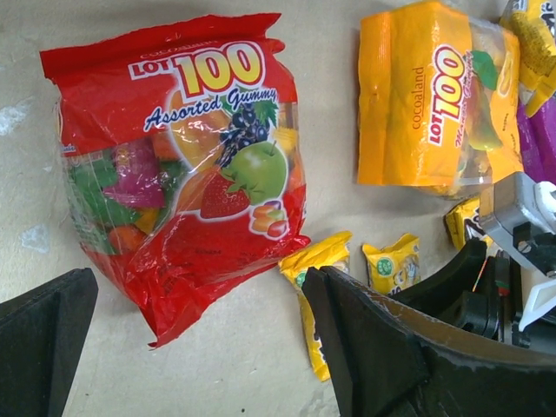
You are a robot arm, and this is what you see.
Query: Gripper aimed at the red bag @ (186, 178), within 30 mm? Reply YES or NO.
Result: YES
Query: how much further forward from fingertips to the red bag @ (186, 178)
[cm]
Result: 4.7 cm
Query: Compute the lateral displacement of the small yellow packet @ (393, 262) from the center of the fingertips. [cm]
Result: 15.4 cm right
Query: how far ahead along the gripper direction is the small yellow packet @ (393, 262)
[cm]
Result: 10.3 cm
